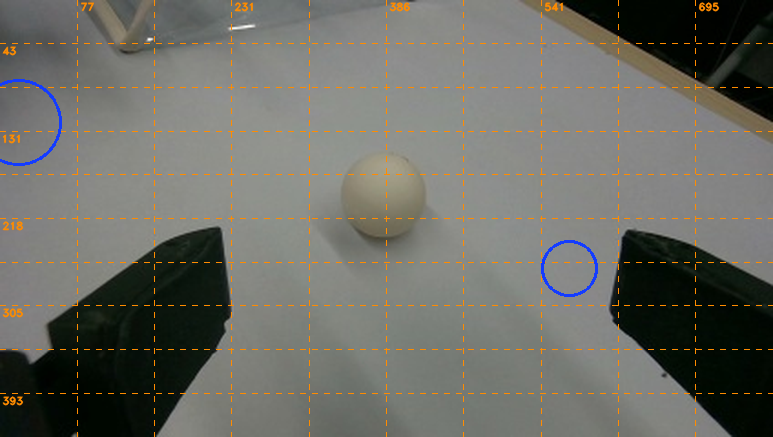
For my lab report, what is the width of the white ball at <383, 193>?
3.8 cm

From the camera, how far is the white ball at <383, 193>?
17.0 cm

